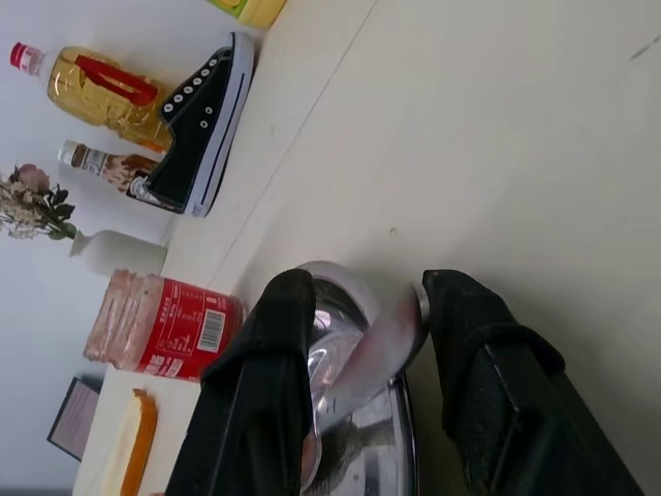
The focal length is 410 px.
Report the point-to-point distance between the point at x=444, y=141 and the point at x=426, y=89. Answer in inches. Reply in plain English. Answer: Looks like 1.4 inches.
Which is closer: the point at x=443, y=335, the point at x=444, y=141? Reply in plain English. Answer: The point at x=443, y=335 is nearer.
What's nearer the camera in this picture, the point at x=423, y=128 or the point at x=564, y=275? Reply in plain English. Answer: The point at x=564, y=275, I think.
